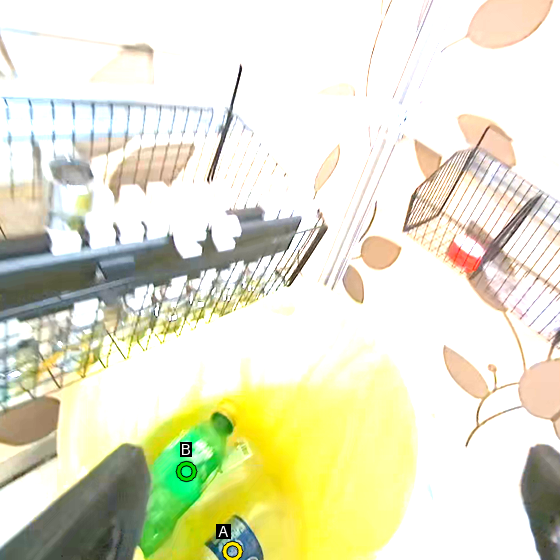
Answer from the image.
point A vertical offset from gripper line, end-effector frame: 37.6 cm down
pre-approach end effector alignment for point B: 15.7 cm to the left / 29.7 cm down
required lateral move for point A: left
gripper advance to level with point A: 17.6 cm
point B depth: 41.2 cm
